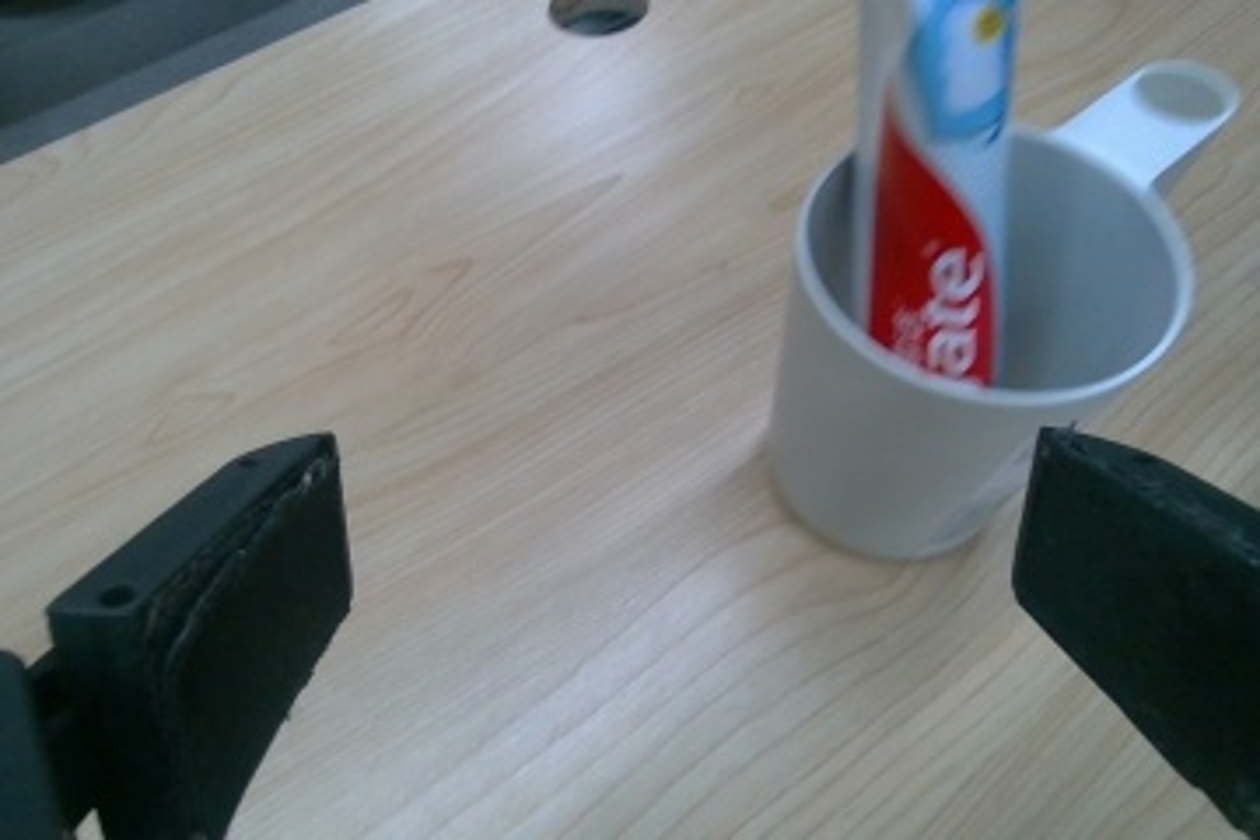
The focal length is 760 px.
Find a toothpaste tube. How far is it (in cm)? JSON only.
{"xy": [932, 43], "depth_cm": 12.4}
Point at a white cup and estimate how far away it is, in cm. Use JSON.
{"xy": [897, 446], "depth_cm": 16.5}
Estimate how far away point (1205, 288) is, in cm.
26.2
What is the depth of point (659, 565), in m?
0.23
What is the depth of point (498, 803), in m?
0.20
